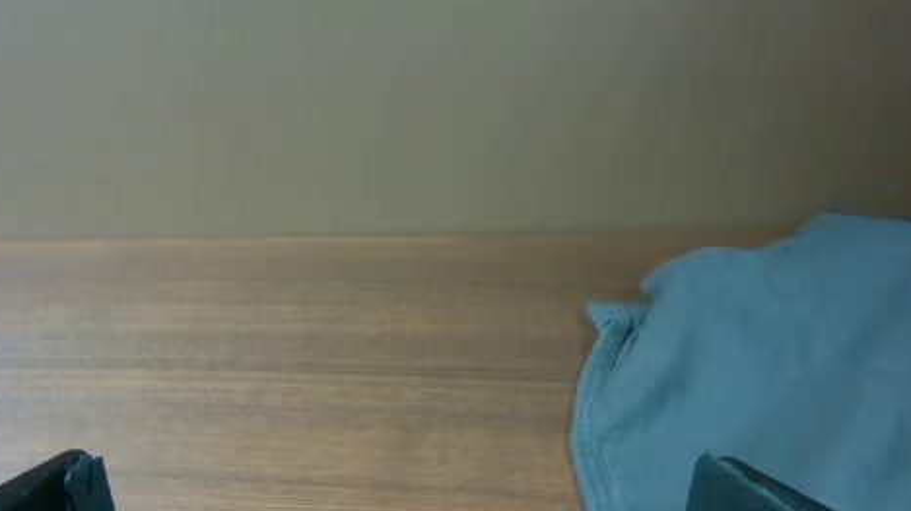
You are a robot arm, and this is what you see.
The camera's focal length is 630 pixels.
Ignoring left-right and up-down, how far ahead of the fingers along the gripper's pointing direction is the grey garment at column 812, row 389? Roughly is fine. Say it as you would aloud.
Answer: one hundred ninety-three millimetres
Horizontal alignment with the grey garment at column 812, row 389 requires moving which way, left or right?
Answer: right
